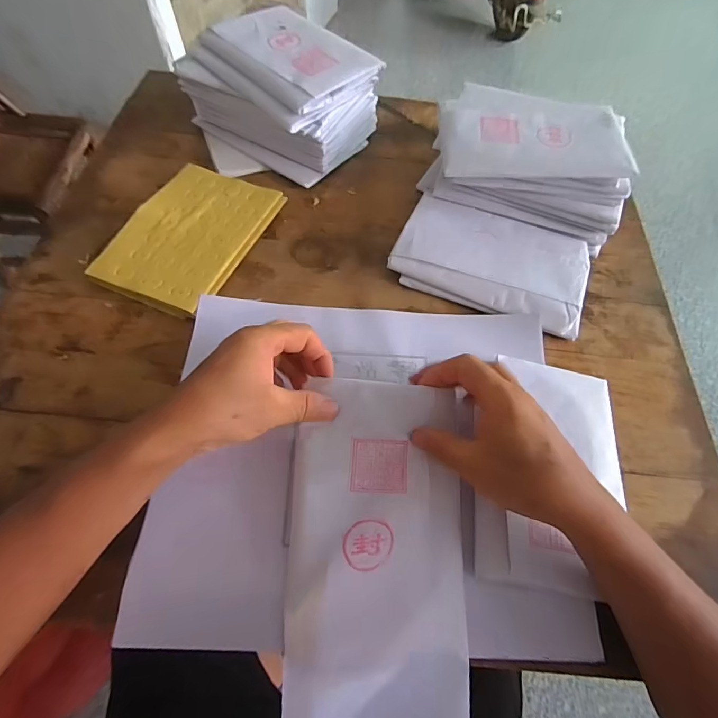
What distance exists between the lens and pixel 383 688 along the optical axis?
24.7cm

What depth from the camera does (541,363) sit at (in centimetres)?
40.9

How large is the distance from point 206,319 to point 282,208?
0.581 ft

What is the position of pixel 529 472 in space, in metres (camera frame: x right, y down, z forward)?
(0.110, 0.074, 0.268)

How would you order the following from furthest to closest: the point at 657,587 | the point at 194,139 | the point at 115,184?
the point at 194,139
the point at 115,184
the point at 657,587

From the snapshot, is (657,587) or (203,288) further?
(203,288)

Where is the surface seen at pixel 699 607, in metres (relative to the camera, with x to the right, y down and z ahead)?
(0.203, 0.148, 0.242)

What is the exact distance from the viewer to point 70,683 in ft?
2.50

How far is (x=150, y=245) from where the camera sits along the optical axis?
17.85 inches

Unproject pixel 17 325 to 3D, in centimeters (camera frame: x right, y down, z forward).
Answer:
(-32.7, -3.1, 40.5)

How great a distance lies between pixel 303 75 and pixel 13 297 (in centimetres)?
37.8

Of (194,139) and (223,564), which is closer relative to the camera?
(223,564)

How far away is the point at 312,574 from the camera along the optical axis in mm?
296

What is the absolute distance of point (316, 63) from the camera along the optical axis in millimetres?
483

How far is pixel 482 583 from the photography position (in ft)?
0.99

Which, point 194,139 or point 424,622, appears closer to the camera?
point 424,622

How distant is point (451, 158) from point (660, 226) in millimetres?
1399

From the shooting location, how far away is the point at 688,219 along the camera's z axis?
1440 mm

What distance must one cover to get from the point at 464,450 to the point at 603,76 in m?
2.55

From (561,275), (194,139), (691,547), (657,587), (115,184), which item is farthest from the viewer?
(194,139)

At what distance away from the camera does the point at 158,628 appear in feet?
0.98

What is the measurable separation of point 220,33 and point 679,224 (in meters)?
1.56

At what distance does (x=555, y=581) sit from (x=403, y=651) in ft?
0.41
